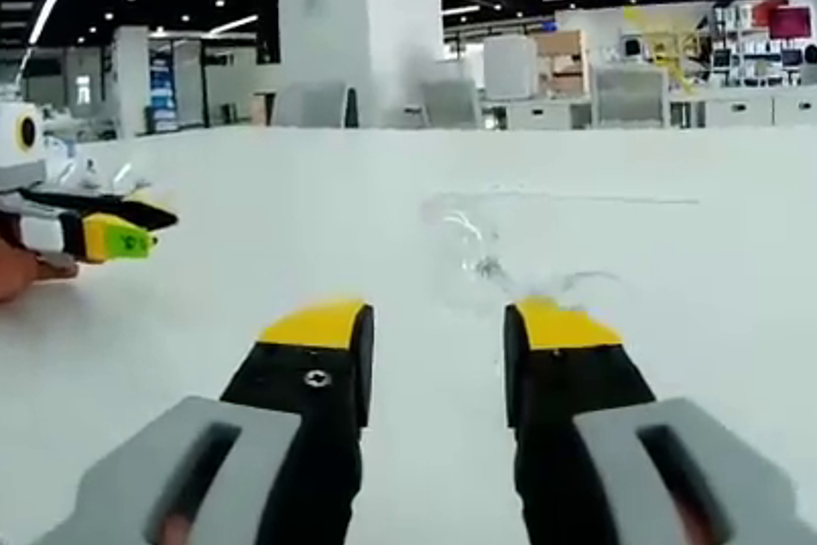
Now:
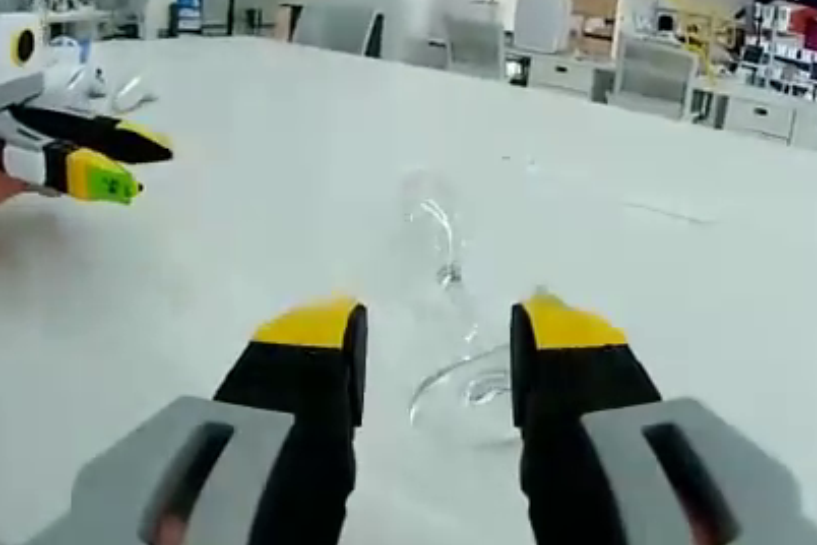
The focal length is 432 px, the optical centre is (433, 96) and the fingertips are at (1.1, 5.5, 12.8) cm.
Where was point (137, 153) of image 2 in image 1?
[145, 219]
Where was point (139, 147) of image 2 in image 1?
[146, 214]
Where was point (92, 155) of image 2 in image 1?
[107, 218]
